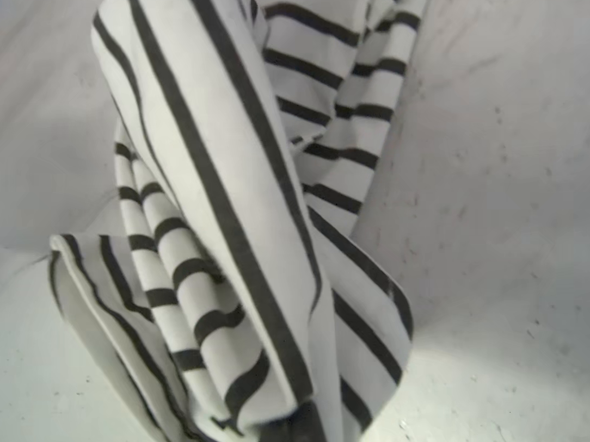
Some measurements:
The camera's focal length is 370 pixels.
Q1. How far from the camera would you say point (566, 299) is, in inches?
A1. 4.9 in

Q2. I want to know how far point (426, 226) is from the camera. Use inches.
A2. 5.8 in

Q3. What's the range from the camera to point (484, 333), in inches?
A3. 5.4 in

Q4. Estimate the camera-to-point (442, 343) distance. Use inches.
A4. 5.6 in

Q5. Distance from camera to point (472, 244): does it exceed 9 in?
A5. no

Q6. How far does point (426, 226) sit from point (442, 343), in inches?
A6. 1.7 in

